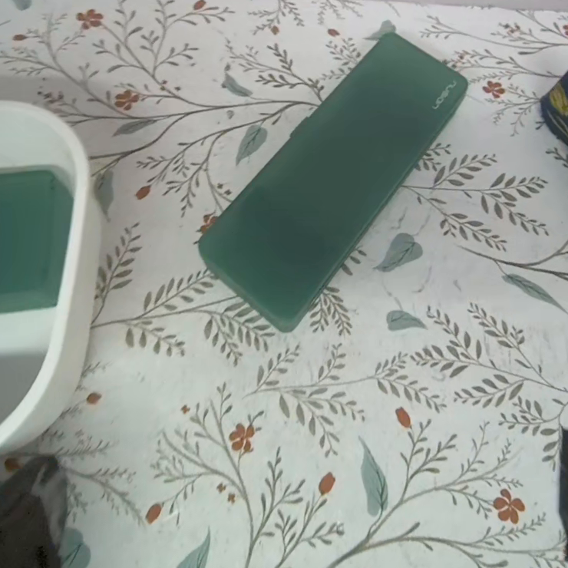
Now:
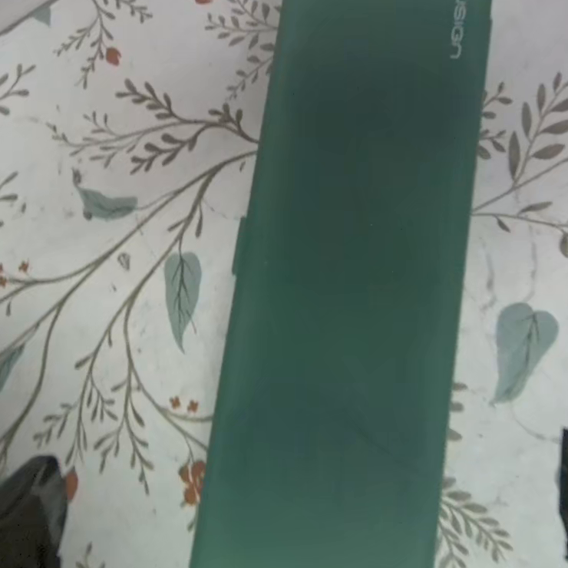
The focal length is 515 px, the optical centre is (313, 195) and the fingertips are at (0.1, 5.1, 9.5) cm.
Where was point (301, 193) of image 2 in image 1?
[337, 122]
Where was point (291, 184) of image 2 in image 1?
[329, 123]
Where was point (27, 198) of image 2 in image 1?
[197, 61]
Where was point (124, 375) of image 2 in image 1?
[201, 161]
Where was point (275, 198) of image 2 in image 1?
[318, 126]
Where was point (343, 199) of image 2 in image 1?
[353, 136]
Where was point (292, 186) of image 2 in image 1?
[329, 124]
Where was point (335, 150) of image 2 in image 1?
[361, 116]
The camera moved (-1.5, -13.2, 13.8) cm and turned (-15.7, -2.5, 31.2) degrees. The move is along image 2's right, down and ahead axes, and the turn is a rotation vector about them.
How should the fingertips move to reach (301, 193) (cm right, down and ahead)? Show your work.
Same point in image 1: (337, 122)
Lens distortion: small
With the camera's turn undone = (337, 122) rotated by (15.7, 2.5, -31.2) degrees = (277, -33)
Disparity in y = -33 - 193 = -226 px
Pixels from centre = -33 - 195 = -228 px
Depth = (focal length * move down - pixels from centre * move ahead) / disparity = (515 * (-13.2) - (-228) * 13.8) / (-226) = (-6798 - (-3146.4)) / (-226) = -3651.6 / (-226) = 16.2 cm
Right of the camera = (x - centre x) * depth / focal length = (301 - 313) * 16.2 / 515 = -0.4 cm
Down from the camera = (y - centre y) * depth / focal length = (193 - 195) * 16.2 / 515 = -0.1 cm
From the fingertips = (right, down, depth) - fingertips = (-0.4, -0.1, 16.2) - (0.1, 5.1, 9.5) = (-0.5, -5.2, 6.7) cm
Between the fingers? no
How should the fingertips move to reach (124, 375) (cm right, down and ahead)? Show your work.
Same point in image 1: (201, 161)
Lens distortion: small
With the camera's turn undone = (201, 161) rotated by (15.7, 2.5, -31.2) degrees = (180, 82)
Disparity in y = 82 - 375 = -293 px
Pixels from centre = 82 - 195 = -113 px
Depth = (focal length * move down - pixels from centre * move ahead) / disparity = (515 * (-13.2) - (-113) * 13.8) / (-293) = (-6798 - (-1559.4)) / (-293) = -5238.6 / (-293) = 17.9 cm
Right of the camera: about -6.6 cm
Down from the camera: about 5.9 cm
From the fingertips = (right, down, depth) - fingertips = (-6.6, 5.9, 17.9) - (0.1, 5.1, 9.5) = (-6.7, 0.8, 8.4) cm
Between the fingers? no
